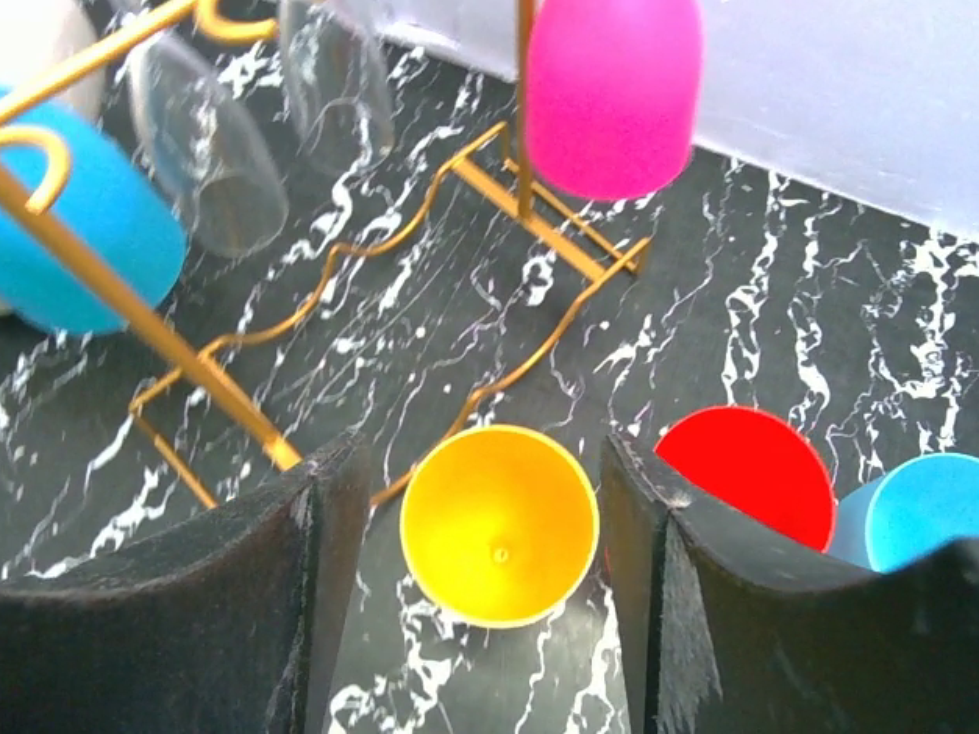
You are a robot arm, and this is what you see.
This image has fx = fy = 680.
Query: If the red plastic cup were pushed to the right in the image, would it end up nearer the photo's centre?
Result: no
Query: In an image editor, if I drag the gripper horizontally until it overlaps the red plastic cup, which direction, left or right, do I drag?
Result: right
